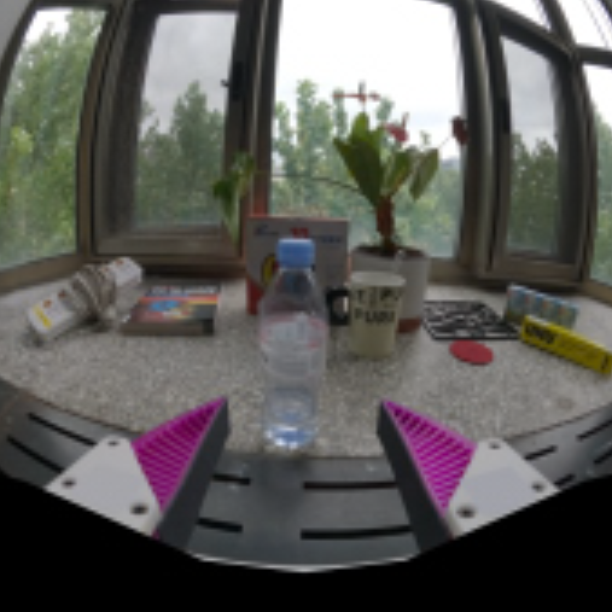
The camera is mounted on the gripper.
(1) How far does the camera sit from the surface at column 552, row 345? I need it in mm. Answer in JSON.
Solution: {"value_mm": 502}
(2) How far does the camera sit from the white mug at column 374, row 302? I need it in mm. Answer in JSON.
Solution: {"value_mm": 479}
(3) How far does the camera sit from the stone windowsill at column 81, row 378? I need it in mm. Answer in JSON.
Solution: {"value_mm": 384}
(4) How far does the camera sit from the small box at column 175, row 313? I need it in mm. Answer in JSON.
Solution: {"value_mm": 603}
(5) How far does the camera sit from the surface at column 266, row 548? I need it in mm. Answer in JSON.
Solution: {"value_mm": 197}
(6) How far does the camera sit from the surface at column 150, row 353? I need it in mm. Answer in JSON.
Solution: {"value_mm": 488}
